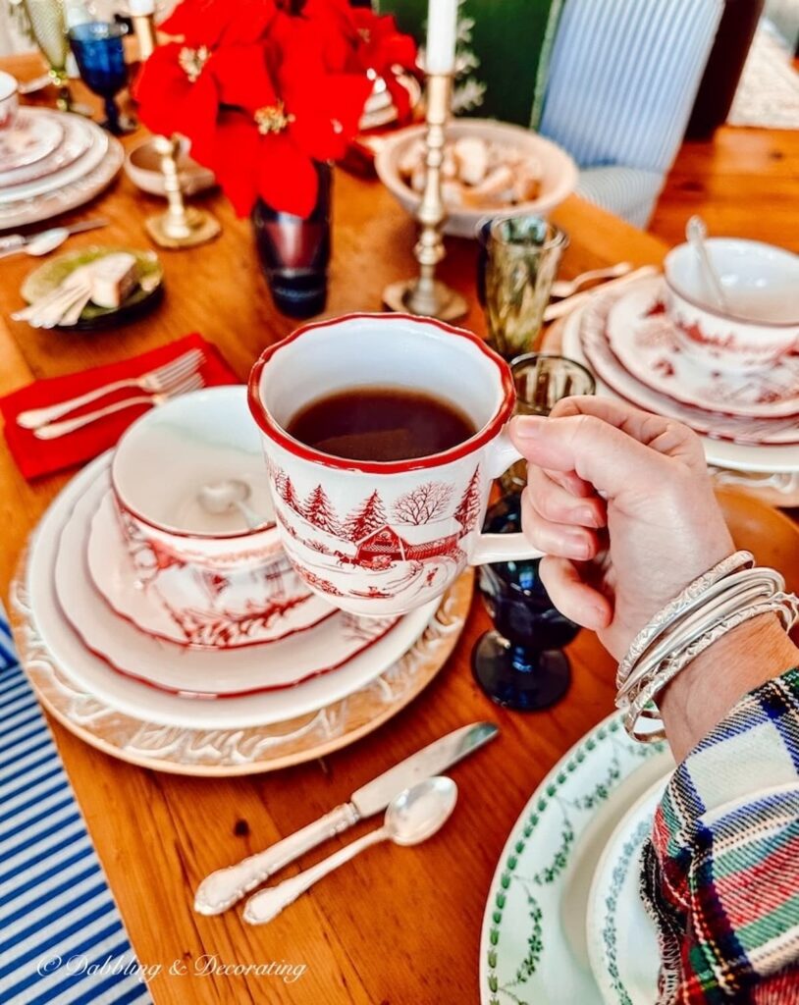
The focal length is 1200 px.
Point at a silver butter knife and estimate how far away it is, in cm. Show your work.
Pixel: (339, 819)
Endpoints: (194, 907), (493, 722)
Size in the image = √((493 − 194)² + (907 − 722)²) = 352 px
Physical size ≈ 19.4 cm
Depth = focal length × physical size ÷ size in the image = 1200 × 19.4 ÷ 352 = 66.1 cm
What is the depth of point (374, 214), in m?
1.212
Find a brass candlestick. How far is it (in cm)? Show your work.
Pixel: (431, 222)
Endpoints: (425, 315), (439, 74)
Size in the image = √((439 − 425)² + (315 − 74)²) = 241 px
Physical size ≈ 20.8 cm
Depth = focal length × physical size ÷ size in the image = 1200 × 20.8 ÷ 241 = 103.6 cm
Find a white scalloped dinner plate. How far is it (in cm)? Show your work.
Pixel: (165, 702)
Endpoints: (29, 596), (361, 686)
Size in the image = √((361 − 29)² + (686 − 596)²) = 344 px
Physical size ≈ 20.0 cm
Depth = focal length × physical size ÷ size in the image = 1200 × 20.0 ÷ 344 = 69.8 cm
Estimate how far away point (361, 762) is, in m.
0.701
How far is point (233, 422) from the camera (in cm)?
83.3
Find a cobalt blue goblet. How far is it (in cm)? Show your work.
Pixel: (519, 628)
Endpoints: (504, 498), (532, 711)
Size in the image = √((532 − 504)² + (711 − 498)²) = 215 px
Physical size ≈ 13.1 cm
Depth = focal length × physical size ÷ size in the image = 1200 × 13.1 ÷ 215 = 73.1 cm
